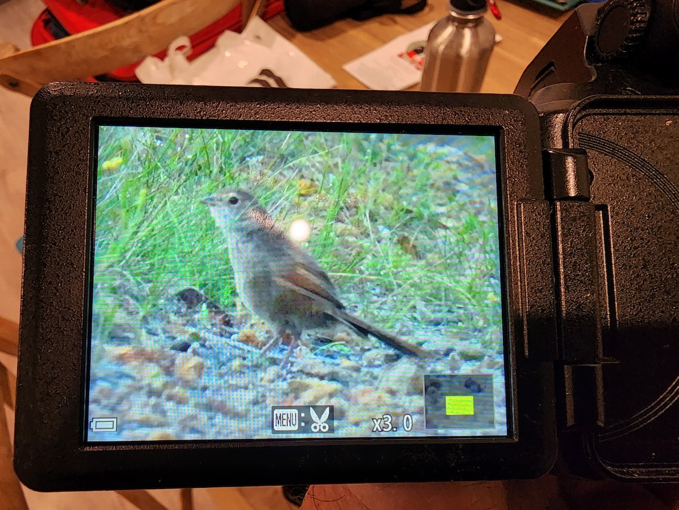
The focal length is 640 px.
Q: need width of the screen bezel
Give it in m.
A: Around 0.072 meters
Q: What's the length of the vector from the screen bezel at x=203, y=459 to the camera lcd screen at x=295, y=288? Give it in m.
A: Around 0.028 meters
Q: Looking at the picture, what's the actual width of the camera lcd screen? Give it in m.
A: Around 0.062 meters
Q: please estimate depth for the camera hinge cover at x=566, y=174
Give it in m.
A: Around 0.098 meters
